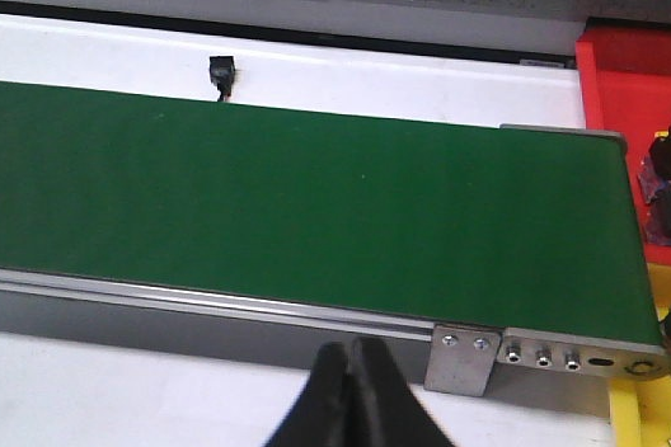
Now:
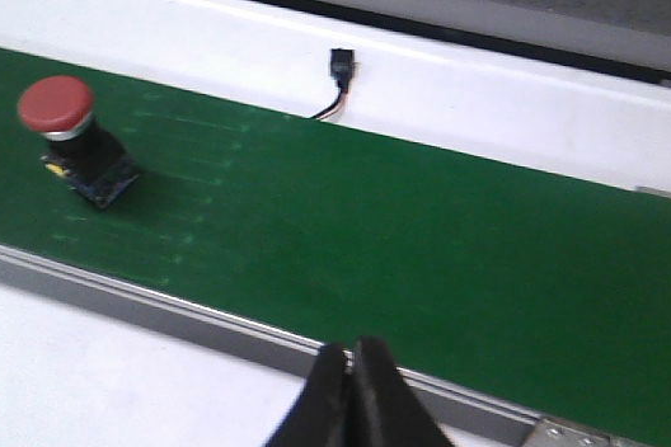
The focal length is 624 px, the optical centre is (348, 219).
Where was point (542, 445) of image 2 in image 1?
[443, 365]
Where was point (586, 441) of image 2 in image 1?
[480, 341]
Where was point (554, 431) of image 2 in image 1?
[449, 337]
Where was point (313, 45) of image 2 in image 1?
[191, 57]
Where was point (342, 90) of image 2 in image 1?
[223, 93]
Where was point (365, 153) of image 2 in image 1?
[243, 119]
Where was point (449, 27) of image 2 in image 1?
[323, 32]
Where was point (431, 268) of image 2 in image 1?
[316, 209]
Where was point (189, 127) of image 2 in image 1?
[61, 114]
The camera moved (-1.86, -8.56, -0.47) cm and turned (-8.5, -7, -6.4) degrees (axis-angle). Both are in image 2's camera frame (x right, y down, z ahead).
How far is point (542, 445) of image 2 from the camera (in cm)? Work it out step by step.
Match in image 1: (443, 365)
Lens distortion: small
With the camera's turn undone = (443, 365) rotated by (8.5, 7, 6.4) degrees = (508, 286)
Shift in y = 286 - 445 = -159 px
Pixels from centre = 286 - 219 = 67 px
Depth = (focal length * move down - pixels from centre * move ahead) / shift = (624 * (-8.56) - 67 * (-0.47)) / (-159) = (-5341.44 - (-31.49)) / (-159) = -5309.95 / (-159) = 33.4 cm
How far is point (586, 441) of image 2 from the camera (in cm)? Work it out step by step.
Match in image 1: (480, 341)
Lens distortion: small
With the camera's turn undone = (480, 341) rotated by (8.5, 7, 6.4) degrees = (549, 268)
Shift in y = 268 - 441 = -173 px
Pixels from centre = 268 - 219 = 49 px
Depth = (focal length * move down - pixels from centre * move ahead) / shift = (624 * (-8.56) - 49 * (-0.47)) / (-173) = (-5341.44 - (-23.03)) / (-173) = -5318.41 / (-173) = 30.7 cm
